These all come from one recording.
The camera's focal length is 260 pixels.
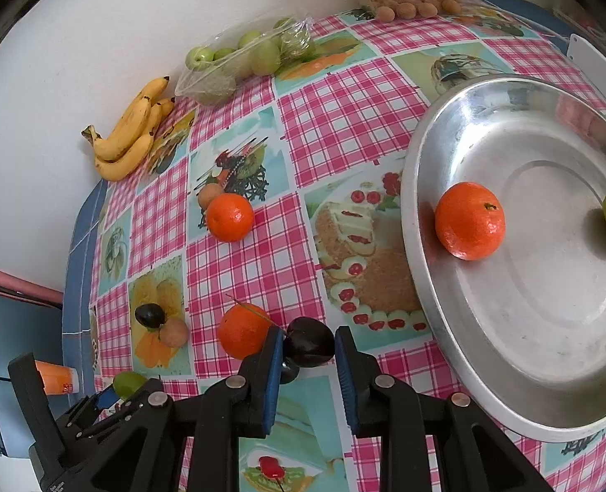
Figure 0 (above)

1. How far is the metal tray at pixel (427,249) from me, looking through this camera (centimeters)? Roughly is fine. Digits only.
11
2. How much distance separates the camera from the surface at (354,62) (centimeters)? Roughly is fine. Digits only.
21
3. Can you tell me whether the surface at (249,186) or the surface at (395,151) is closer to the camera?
surface at (395,151)
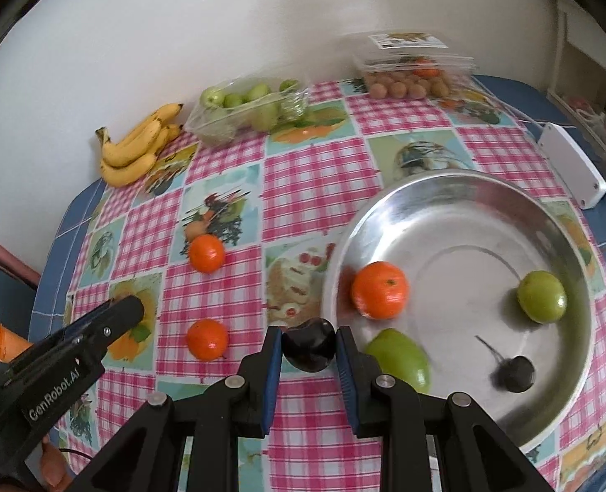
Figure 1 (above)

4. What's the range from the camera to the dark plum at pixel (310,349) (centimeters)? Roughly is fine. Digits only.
11
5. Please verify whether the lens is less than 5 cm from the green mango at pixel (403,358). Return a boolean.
false
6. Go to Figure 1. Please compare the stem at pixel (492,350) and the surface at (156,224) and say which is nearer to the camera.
stem at pixel (492,350)
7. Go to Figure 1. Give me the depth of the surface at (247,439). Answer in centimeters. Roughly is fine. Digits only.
15
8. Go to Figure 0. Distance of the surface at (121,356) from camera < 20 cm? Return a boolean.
false
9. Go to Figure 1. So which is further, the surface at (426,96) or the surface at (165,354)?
surface at (426,96)
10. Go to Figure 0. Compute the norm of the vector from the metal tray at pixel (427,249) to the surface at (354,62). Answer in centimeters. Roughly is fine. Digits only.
21
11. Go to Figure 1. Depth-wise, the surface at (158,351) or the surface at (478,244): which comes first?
surface at (478,244)
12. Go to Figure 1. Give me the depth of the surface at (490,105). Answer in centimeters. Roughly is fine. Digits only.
27
